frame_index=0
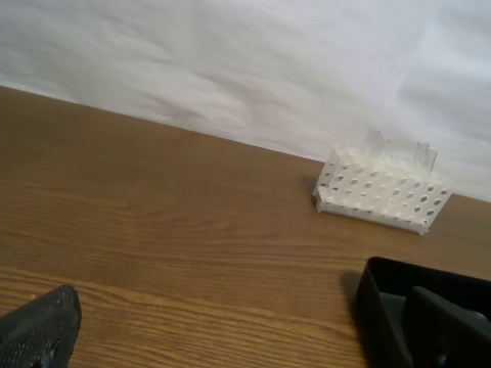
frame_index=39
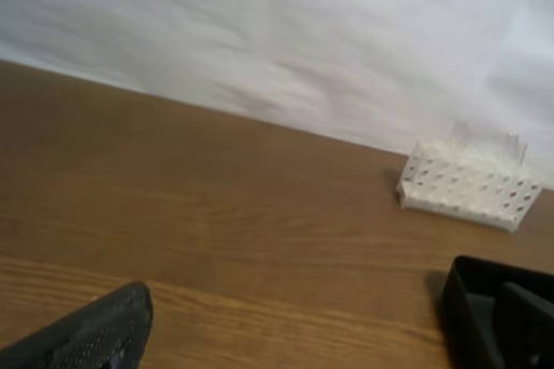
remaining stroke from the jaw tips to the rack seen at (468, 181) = 37.6 cm
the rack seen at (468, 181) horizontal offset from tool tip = right: 18.6 cm
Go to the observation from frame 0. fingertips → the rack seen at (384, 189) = 45.0 cm
